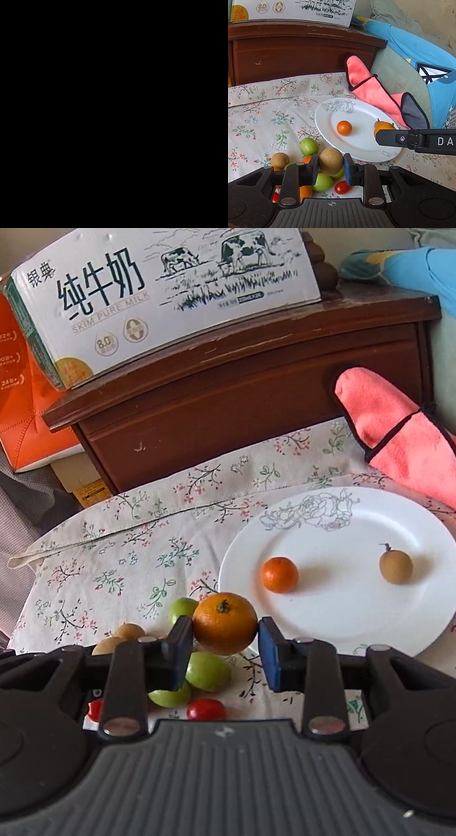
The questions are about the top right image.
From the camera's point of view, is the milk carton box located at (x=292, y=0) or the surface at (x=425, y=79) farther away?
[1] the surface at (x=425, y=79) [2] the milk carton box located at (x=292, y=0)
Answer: [1]
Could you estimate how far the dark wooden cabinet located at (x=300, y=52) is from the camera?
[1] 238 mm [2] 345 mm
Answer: [2]
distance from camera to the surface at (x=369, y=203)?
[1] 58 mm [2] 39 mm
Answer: [1]
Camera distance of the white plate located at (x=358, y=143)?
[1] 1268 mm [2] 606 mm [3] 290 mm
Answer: [3]
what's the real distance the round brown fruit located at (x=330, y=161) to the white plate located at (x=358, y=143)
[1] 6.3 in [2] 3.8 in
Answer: [1]
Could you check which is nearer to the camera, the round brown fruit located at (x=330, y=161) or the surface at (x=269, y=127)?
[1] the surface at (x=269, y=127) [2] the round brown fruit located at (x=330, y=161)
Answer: [2]
